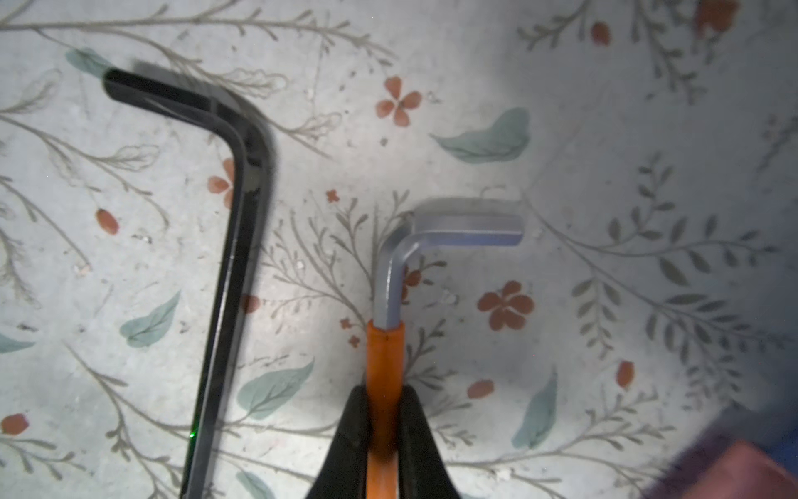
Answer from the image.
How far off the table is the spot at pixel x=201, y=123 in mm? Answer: It's 0 mm up.
